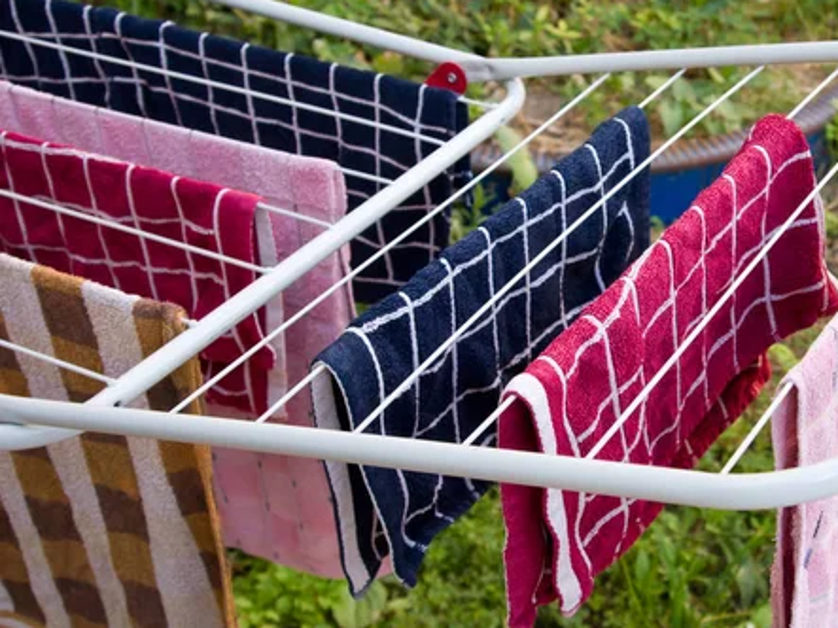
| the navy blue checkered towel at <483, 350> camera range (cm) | 141.8 |
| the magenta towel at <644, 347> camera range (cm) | 132.2 |
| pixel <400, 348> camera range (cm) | 133.9 |
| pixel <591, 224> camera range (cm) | 147.5 |
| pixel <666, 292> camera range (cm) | 133.1 |
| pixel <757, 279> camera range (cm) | 147.7 |
